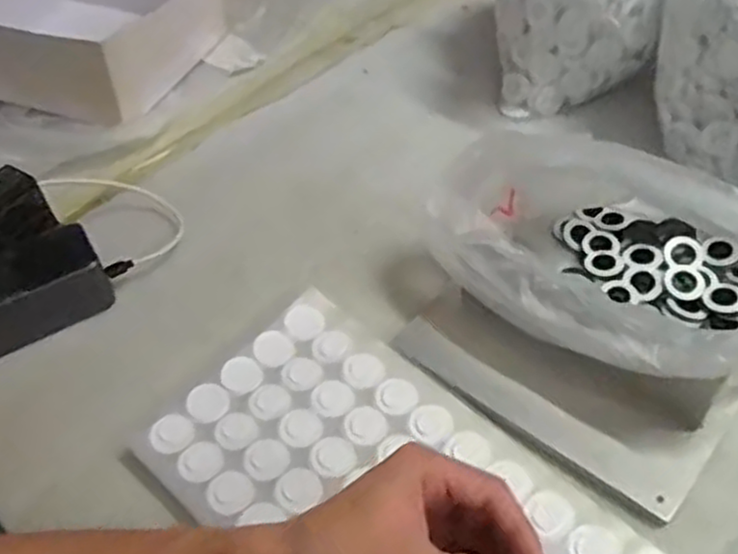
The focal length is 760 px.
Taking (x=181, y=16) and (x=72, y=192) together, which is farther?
(x=181, y=16)

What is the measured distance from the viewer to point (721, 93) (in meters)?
0.581

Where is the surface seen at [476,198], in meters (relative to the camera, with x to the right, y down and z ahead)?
(0.074, -0.055, 0.538)

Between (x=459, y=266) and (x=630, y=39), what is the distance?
285 mm

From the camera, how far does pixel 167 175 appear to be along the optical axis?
2.146 ft

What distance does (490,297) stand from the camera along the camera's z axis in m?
0.496

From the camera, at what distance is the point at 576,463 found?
1.522ft

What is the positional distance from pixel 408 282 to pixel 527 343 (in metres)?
0.098

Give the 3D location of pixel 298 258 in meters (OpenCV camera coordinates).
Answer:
(-0.055, -0.015, 0.590)

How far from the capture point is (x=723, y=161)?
0.608 m

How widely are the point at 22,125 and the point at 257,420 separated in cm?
38.2

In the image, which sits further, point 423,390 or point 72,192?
point 72,192

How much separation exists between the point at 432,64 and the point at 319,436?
418 millimetres

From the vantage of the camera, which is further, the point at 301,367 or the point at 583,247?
the point at 583,247

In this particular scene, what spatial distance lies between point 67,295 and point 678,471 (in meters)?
0.411

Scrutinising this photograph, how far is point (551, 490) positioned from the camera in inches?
17.52

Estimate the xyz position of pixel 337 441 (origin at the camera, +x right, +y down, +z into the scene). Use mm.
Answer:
(-20, 100, 467)

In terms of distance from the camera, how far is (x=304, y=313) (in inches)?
20.81

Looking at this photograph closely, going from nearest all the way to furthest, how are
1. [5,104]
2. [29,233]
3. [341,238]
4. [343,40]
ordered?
[29,233]
[341,238]
[5,104]
[343,40]

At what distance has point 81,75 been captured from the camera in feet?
2.095

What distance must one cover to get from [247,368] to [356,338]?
76 millimetres

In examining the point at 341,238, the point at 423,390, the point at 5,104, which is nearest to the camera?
the point at 423,390

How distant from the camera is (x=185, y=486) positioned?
1.473 feet
